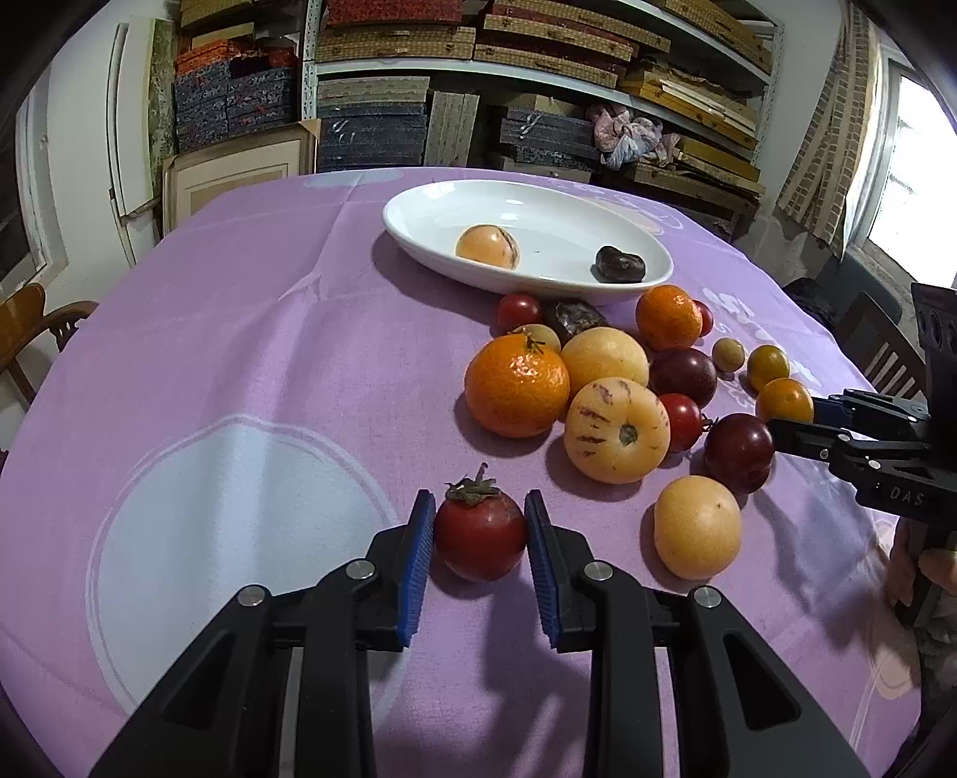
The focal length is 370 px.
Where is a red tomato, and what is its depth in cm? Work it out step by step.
Location: (516, 309)
Edge pixels: (497, 316), (539, 304)
Span in the image = sqrt((539 - 497)^2 + (316 - 304)^2) = 44 px
Physical span ≈ 2.6 cm
Distance = focal length * physical span / span in the image = 370 * 2.6 / 44 = 21.9 cm
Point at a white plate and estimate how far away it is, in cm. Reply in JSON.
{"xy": [560, 230], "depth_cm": 35.7}
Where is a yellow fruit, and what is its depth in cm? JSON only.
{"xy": [765, 363], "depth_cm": 21.0}
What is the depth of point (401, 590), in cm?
7.3
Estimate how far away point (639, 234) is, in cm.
32.5
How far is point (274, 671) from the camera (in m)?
0.052
